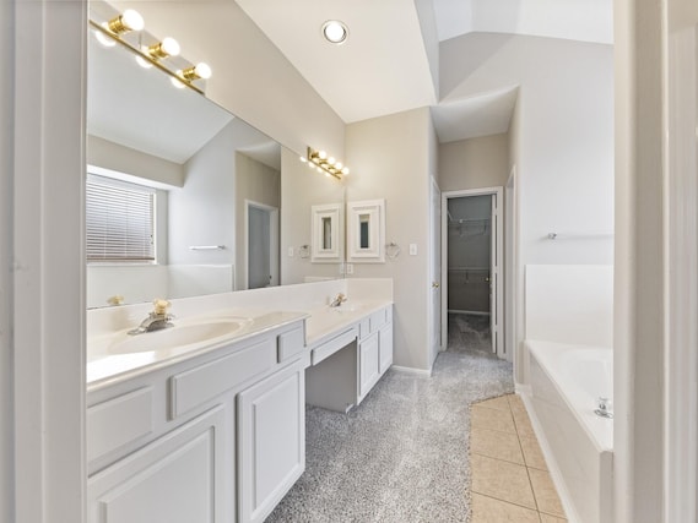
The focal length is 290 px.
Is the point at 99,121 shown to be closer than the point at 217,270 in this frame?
Yes

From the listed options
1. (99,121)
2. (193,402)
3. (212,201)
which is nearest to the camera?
(193,402)

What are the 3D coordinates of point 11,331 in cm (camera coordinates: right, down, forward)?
(-41, 9, 37)

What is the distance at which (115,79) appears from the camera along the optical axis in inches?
46.7

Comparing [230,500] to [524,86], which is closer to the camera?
[230,500]

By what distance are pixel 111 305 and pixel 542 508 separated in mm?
2046

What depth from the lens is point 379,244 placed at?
112 inches

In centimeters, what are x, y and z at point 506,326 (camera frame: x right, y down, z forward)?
(178, 73, 318)

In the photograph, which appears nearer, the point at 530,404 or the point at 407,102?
the point at 530,404

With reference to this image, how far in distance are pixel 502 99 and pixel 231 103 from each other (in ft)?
7.93

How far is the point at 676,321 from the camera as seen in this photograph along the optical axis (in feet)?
2.33

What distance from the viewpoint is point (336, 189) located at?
2.85m

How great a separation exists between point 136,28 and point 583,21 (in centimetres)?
294

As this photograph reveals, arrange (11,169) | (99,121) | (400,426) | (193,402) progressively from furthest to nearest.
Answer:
1. (400,426)
2. (99,121)
3. (193,402)
4. (11,169)

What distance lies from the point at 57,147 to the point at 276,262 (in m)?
1.64

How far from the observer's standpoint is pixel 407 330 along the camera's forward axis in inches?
109

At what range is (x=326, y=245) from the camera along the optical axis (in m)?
2.67

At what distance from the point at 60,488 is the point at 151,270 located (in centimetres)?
106

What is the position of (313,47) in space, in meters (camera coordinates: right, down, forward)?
(-0.24, -1.51, 2.05)

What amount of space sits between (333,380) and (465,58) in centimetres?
304

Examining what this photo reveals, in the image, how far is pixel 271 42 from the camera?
1.98 metres

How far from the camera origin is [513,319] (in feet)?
8.92

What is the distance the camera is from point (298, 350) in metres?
1.33
